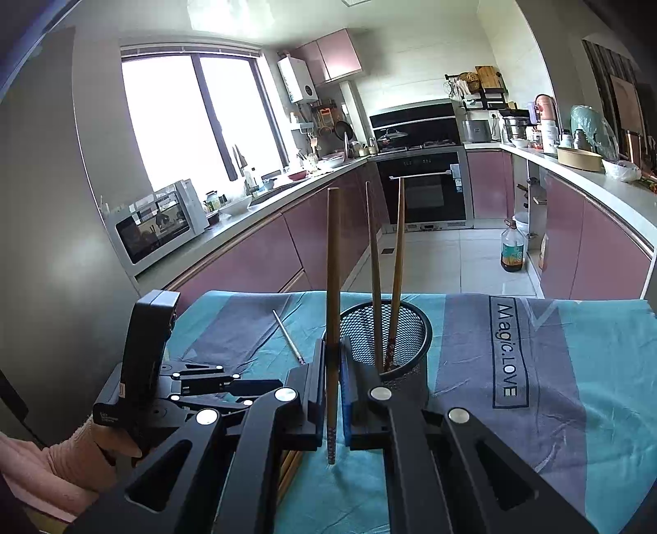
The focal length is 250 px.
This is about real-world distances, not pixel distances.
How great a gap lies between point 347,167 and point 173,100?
1.41 meters

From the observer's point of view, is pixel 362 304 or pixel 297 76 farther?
pixel 297 76

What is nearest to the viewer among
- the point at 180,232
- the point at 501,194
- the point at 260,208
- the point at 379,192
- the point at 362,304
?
the point at 362,304

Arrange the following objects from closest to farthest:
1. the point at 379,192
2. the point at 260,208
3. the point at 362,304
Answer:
1. the point at 362,304
2. the point at 260,208
3. the point at 379,192

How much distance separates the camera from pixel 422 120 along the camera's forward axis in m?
1.98

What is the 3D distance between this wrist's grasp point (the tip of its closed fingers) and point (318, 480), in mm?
149

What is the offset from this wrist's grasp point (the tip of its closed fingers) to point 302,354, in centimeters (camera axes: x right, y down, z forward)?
(-3.9, 5.9, 20.2)

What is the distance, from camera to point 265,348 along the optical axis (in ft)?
1.19

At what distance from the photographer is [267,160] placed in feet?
6.67

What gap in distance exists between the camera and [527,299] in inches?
10.36

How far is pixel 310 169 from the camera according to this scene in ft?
6.62

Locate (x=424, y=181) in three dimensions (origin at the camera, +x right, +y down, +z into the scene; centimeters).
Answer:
(84.7, -92.0, 201.1)

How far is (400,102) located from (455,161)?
977 mm

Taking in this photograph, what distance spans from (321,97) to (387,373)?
3.08 m

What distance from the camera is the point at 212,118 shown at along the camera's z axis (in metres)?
1.43

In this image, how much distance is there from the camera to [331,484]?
0.562 ft

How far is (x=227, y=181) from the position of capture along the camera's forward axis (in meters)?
1.63

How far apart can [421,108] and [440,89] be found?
0.34 m

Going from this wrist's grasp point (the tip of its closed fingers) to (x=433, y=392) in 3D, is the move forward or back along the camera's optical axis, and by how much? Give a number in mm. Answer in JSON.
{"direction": "forward", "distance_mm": 95}

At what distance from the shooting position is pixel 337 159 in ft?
6.18

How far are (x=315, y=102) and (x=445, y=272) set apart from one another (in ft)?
7.32

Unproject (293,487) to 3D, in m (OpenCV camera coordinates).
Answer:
(-0.034, 0.187, 0.174)

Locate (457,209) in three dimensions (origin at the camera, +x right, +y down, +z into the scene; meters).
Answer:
(1.160, -0.684, 2.023)

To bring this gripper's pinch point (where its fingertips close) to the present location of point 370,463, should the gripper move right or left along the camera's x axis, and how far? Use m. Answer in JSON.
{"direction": "right", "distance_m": 0.034}

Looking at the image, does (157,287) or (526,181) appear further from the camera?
(526,181)

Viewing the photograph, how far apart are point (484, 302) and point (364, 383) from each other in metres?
0.28
